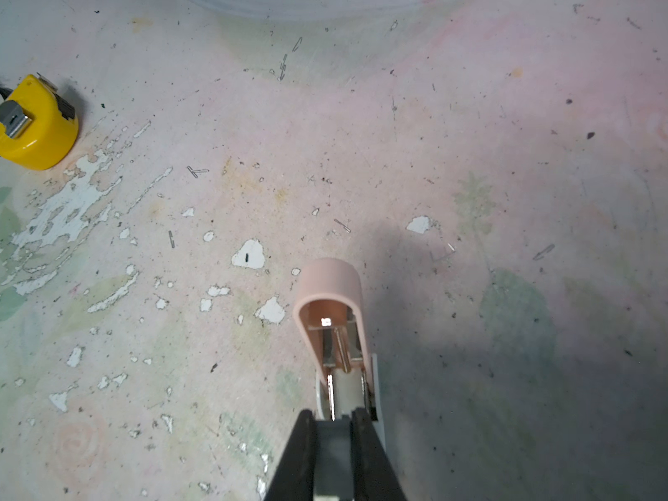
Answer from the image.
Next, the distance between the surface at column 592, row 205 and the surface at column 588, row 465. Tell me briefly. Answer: Roughly 114 mm in a straight line.
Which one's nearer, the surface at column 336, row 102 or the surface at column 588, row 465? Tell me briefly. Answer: The surface at column 588, row 465 is in front.
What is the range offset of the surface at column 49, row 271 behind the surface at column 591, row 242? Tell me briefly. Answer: Close to 50 mm.
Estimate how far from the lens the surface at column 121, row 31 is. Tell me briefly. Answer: Somewhere near 248 mm.
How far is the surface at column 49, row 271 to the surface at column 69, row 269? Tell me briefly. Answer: 17 mm or so.
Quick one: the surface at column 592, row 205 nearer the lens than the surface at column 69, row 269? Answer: yes
